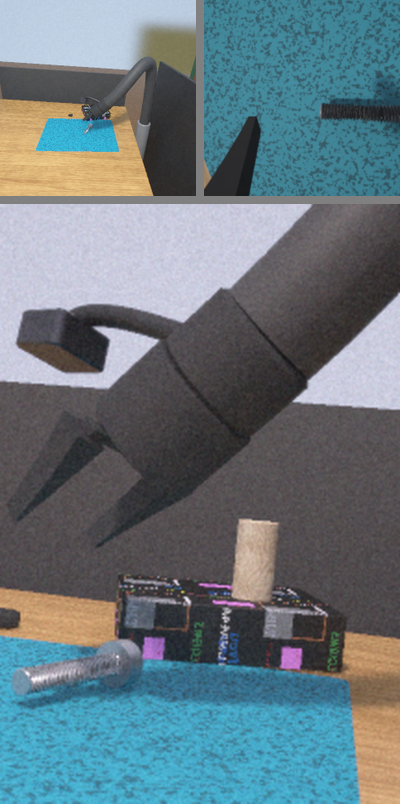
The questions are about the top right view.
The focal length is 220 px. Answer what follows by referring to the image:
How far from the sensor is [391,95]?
0.620ft

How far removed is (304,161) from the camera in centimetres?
21.4

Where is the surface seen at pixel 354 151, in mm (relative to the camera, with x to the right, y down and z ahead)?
(49, 50, 201)

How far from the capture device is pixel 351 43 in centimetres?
19.5

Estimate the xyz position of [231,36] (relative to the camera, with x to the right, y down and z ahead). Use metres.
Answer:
(-0.073, -0.064, 0.227)

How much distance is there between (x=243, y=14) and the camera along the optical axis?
0.729ft

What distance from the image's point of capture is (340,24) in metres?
0.197

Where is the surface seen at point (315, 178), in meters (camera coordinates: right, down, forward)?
(0.014, 0.078, 0.212)

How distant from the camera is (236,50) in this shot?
0.744 ft

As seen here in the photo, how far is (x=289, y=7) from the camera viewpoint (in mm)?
209

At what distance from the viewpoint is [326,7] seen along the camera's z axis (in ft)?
0.655

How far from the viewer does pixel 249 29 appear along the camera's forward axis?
22.2cm
